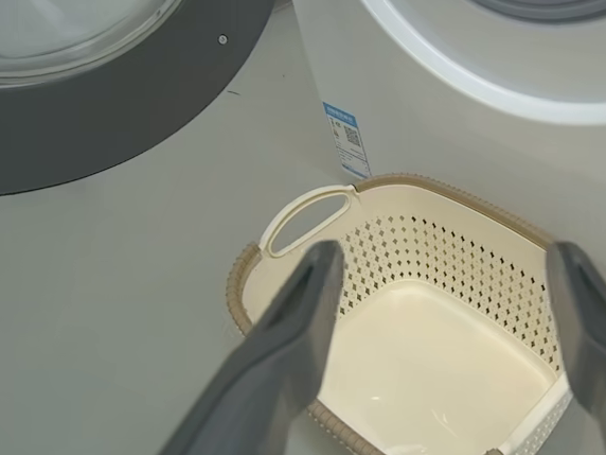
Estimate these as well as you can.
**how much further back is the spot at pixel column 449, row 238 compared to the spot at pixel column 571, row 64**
134 mm

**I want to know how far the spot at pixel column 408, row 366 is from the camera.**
476 mm

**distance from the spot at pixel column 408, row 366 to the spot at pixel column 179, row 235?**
356 mm

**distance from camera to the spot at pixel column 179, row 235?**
707 mm

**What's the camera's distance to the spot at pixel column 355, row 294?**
532 mm

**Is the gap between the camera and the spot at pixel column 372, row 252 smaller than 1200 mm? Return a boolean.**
true

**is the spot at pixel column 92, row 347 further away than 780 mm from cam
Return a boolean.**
false

